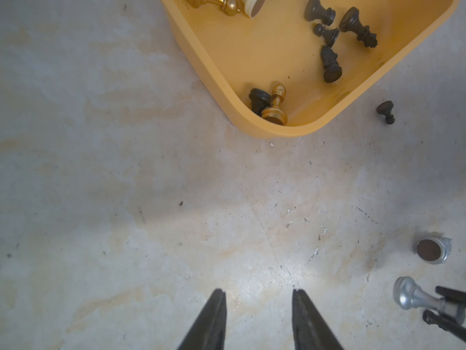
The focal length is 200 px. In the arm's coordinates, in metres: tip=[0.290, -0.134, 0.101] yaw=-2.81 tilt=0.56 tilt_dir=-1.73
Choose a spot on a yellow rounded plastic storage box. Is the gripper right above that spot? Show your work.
Yellow rounded plastic storage box: at (244, 52)
Where the gripper would land: (224, 242)
Offset right in the picture ~ 0.017 m
Offset up in the picture ~ 0.163 m
Picture right, in the arm's axes = (cos(yaw), sin(yaw)) = (cos(-2.81), sin(-2.81)) = (-0.946, -0.326)
Picture up, in the arm's axes = (-sin(yaw), cos(yaw)) = (0.326, -0.946)
Move = offset right * picture right + offset up * picture up = 0.017 * (-0.946, -0.326) + 0.163 * (0.326, -0.946) = (0.037, -0.160) m
Goal = tip + move = (0.290, -0.134) + (0.037, -0.160) = (0.327, -0.294) m
Length of the move = sqrt(0.037**2 + (-0.160)**2) = 0.164 m
Lined up (within 0.02 m)? 0.164 >= 0.02, so no
